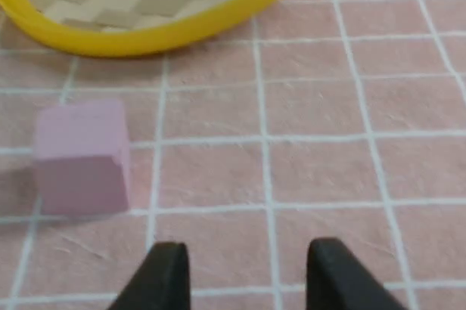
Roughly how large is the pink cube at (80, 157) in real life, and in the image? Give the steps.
Actual size ≈ 4.5 cm
Edge pixels: (79, 102), (83, 214)
Size in pixels = √((83 − 79)² + (214 − 102)²) = 112 px
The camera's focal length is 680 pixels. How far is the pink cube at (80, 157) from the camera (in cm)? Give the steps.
Depth = focal length × actual size ÷ size in pixels = 680 × 4.5 ÷ 112 = 27.3 cm
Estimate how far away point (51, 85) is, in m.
0.343
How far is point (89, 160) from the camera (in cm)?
25.6
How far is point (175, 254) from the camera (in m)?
0.109
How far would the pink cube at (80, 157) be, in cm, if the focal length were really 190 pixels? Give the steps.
Depth = focal length × actual size ÷ size in pixels = 190 × 4.5 ÷ 112 = 7.6 cm
